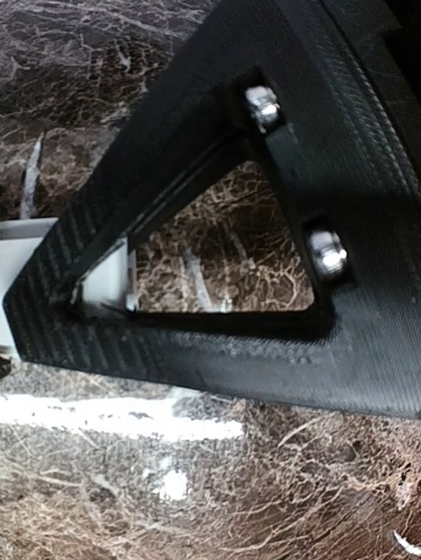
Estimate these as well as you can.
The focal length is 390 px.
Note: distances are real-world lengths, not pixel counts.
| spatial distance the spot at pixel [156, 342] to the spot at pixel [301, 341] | 0.9 inches |
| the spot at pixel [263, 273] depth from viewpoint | 5.2 inches |
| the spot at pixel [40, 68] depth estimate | 4.3 inches |
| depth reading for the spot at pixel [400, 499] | 5.9 inches |
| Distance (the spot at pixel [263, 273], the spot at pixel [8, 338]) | 3.3 inches |
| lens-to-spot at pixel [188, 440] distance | 4.9 inches |
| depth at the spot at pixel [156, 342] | 2.3 inches |
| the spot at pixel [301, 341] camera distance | 1.9 inches |
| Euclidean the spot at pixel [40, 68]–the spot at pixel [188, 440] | 5.4 inches |
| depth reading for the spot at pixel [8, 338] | 3.2 inches |
